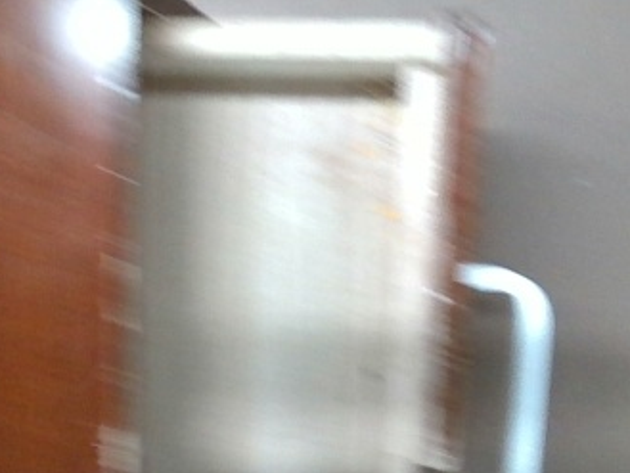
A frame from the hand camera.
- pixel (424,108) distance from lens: 26 centimeters.
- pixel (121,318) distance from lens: 22 centimeters.
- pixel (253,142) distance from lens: 30 centimeters.
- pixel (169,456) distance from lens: 31 centimeters.
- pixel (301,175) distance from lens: 30 centimeters.
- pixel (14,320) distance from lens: 23 centimeters.
